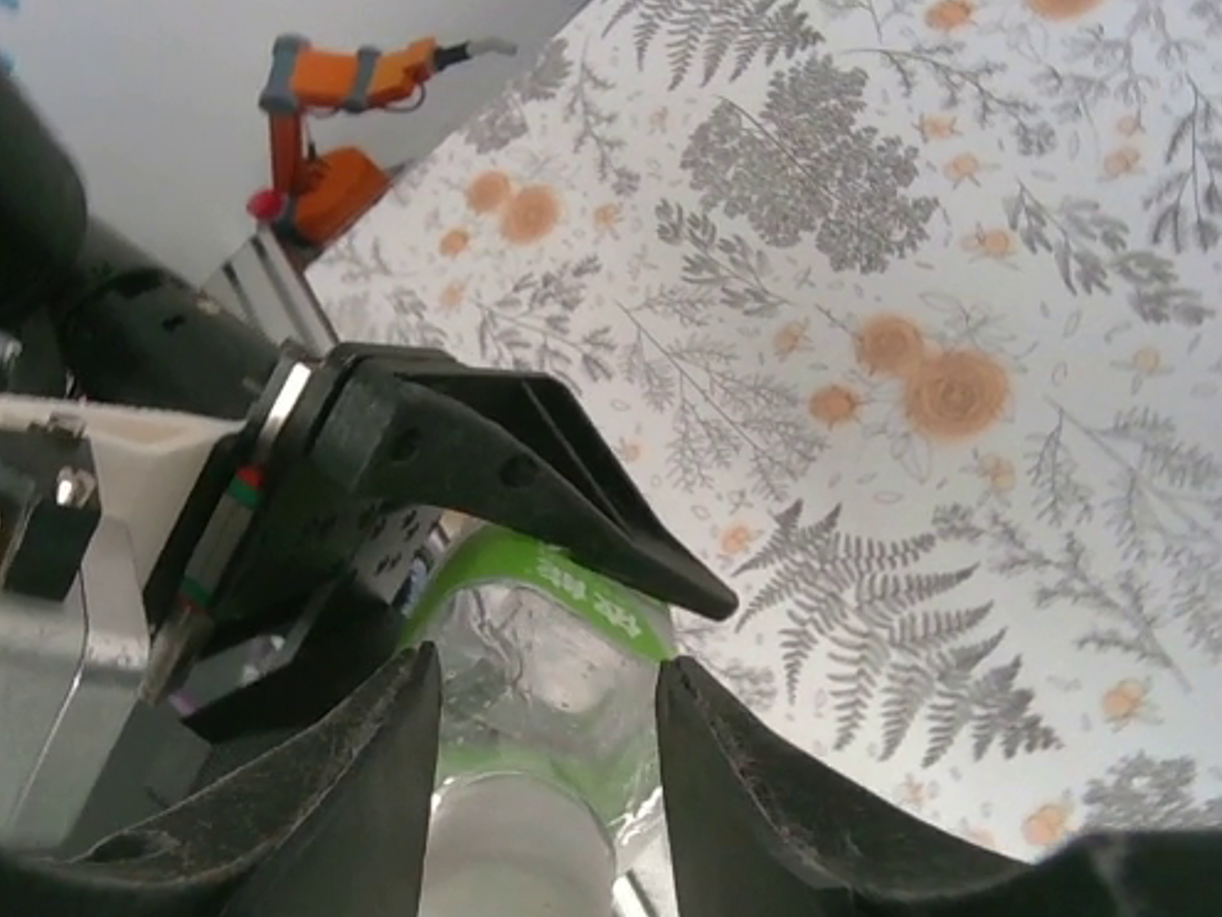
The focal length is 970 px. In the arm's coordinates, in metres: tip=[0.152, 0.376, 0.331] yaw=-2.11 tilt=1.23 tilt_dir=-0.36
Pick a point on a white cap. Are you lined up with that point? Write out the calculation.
White cap: pixel (521, 868)
Where the gripper would land if lowered straight down: (886, 797)
Error right in the picture: about -0.008 m
Error up in the picture: about -0.029 m
Picture right, in the arm's axes = (cos(yaw), sin(yaw)) = (cos(-2.11), sin(-2.11)) = (-0.513, -0.858)
Picture up, in the arm's axes = (-sin(yaw), cos(yaw)) = (0.858, -0.513)
Move = error right * picture right + error up * picture up = -0.008 * (-0.513, -0.858) + (-0.029) * (0.858, -0.513) = (-0.021, 0.022) m
New position = tip + move = (0.152, 0.376) + (-0.021, 0.022) = (0.131, 0.398) m
Length of the move = sqrt((-0.021)^2 + 0.022^2) = 0.030 m
Lined up (within 0.02 m)? 0.030 >= 0.02, so no
